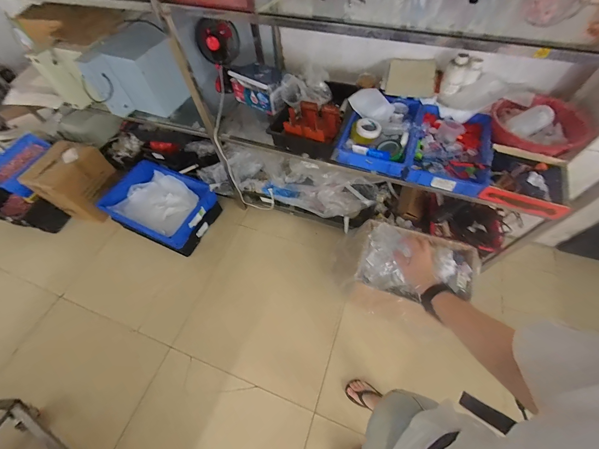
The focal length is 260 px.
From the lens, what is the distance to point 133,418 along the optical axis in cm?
112.9

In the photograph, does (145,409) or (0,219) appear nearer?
(145,409)

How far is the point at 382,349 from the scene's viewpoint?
125.5 centimetres

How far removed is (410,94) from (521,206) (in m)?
0.65

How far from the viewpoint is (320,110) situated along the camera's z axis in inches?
42.39

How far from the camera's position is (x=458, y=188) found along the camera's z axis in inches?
37.30

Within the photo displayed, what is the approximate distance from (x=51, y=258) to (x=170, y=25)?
179.5 centimetres

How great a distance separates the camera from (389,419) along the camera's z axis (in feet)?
1.86

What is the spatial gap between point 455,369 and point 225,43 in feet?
5.92

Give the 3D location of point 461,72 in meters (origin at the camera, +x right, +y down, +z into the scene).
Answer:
(0.693, -0.650, 1.103)

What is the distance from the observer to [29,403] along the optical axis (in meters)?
1.16

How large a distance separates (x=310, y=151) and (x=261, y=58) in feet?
2.36

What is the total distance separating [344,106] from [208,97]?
0.80 m

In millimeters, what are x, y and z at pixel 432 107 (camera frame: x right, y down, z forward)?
(569, -499, 1103)

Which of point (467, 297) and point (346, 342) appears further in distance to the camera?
point (346, 342)

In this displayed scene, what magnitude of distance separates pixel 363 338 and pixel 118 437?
3.762 feet

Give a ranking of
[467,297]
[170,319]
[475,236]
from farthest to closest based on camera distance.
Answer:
1. [170,319]
2. [475,236]
3. [467,297]

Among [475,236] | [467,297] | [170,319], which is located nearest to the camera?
[467,297]

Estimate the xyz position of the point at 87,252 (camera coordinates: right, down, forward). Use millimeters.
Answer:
(-1501, 202, 1829)

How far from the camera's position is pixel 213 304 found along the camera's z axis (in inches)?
53.28

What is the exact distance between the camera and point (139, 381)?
3.920 feet

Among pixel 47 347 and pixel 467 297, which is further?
pixel 47 347

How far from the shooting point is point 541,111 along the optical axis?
1008mm
